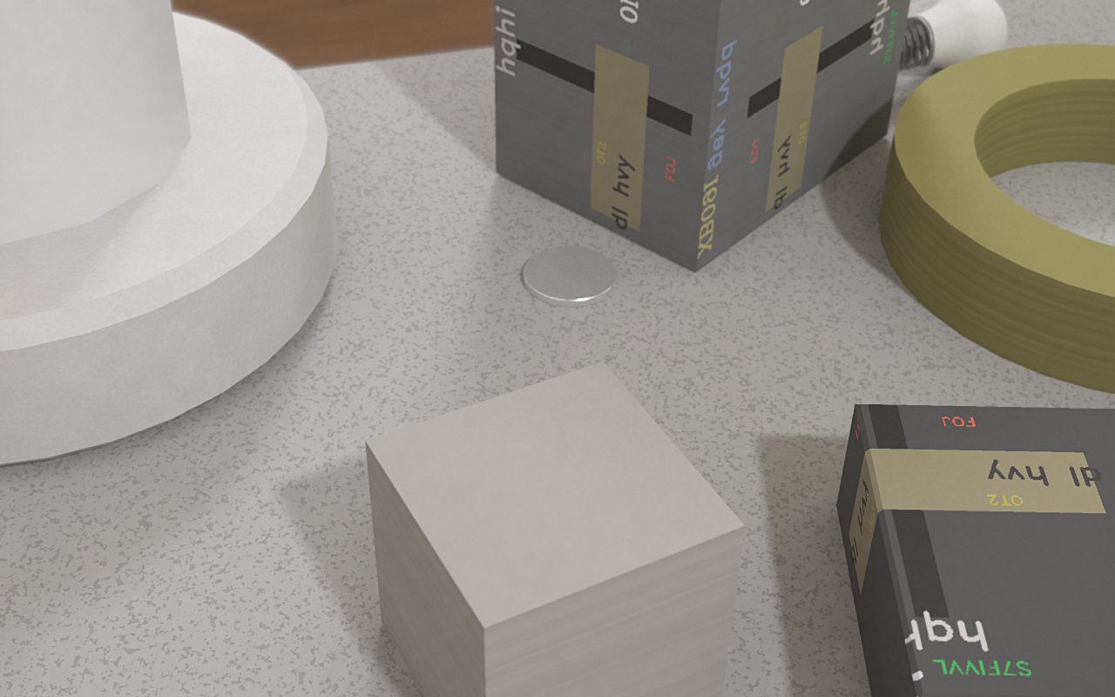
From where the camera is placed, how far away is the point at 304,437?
0.304 m

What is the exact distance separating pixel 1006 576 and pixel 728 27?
0.130 metres

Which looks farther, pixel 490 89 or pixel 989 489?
pixel 490 89

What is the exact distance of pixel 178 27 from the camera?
365mm

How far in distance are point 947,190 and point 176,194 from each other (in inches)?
6.52

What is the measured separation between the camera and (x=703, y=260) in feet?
1.143

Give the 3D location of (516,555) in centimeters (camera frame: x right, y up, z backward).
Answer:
(-0.6, -3.0, -22.1)

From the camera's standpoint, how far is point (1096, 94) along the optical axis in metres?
0.377

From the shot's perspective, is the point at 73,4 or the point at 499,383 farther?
the point at 499,383

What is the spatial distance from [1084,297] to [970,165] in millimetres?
48

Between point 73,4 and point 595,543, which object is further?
point 73,4

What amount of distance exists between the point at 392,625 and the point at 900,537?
87 mm

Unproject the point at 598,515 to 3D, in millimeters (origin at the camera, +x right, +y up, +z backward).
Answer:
(6, -25, -228)

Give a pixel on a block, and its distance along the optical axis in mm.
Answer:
[552, 549], 222 mm

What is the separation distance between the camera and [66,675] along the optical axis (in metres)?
0.257

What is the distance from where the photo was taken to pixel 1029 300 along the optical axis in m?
0.315

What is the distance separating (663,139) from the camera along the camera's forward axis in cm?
33.5

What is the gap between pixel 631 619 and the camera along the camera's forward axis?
0.743ft
